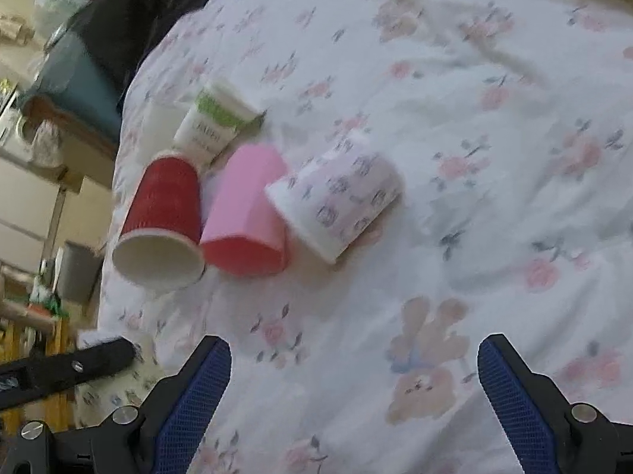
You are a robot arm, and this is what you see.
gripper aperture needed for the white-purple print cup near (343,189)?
7.1 cm

